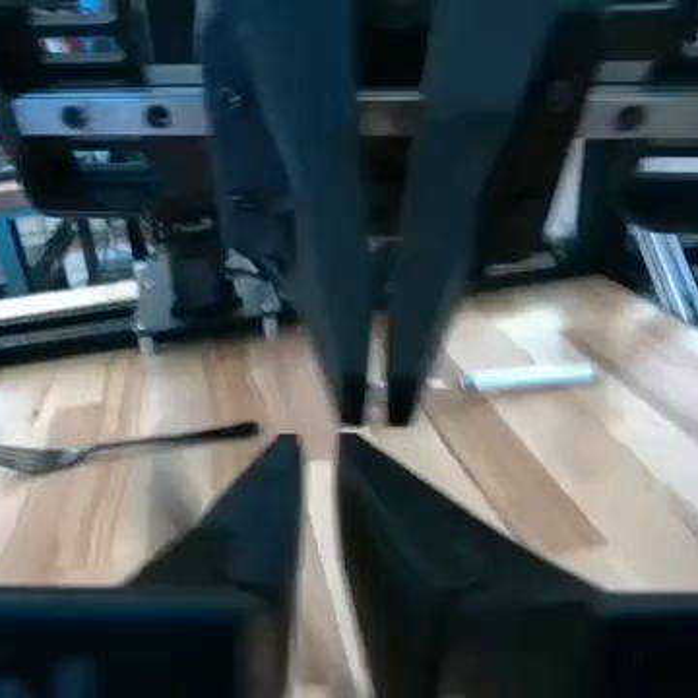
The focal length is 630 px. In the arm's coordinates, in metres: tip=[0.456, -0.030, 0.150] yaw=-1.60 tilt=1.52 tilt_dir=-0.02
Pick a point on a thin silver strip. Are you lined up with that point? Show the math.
Thin silver strip: at (627, 113)
Where the gripper would land, going straight down: (326, 464)
Offset right in the picture ~ 0.072 m
Offset up in the picture ~ 0.048 m
Picture right, in the arm's axes = (cos(yaw), sin(yaw)) = (cos(-1.60), sin(-1.60)) = (-0.029, -1.000)
Picture up, in the arm's axes = (-sin(yaw), cos(yaw)) = (1.000, -0.029)
Move = offset right * picture right + offset up * picture up = 0.072 * (-0.029, -1.000) + 0.048 * (1.000, -0.029) = (0.046, -0.073) m
Goal = tip + move = (0.456, -0.030) + (0.046, -0.073) = (0.502, -0.103) m
Length of the move = sqrt(0.046**2 + (-0.073)**2) = 0.086 m
Lined up (within 0.02 m)? 0.086 >= 0.02, so no
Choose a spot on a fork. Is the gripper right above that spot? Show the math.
Fork: at (33, 462)
Where the gripper would land, going straight down: (326, 464)
Offset right in the picture ~ -0.183 m
Offset up in the picture ~ 0.255 m
Picture right, in the arm's axes = (cos(yaw), sin(yaw)) = (cos(-1.60), sin(-1.60)) = (-0.029, -1.000)
Picture up, in the arm's axes = (-sin(yaw), cos(yaw)) = (1.000, -0.029)
Move = offset right * picture right + offset up * picture up = -0.183 * (-0.029, -1.000) + 0.255 * (1.000, -0.029) = (0.260, 0.176) m
Goal = tip + move = (0.456, -0.030) + (0.260, 0.176) = (0.716, 0.146) m
Length of the move = sqrt(0.260**2 + 0.176**2) = 0.314 m
Lined up (within 0.02 m)? 0.314 >= 0.02, so no
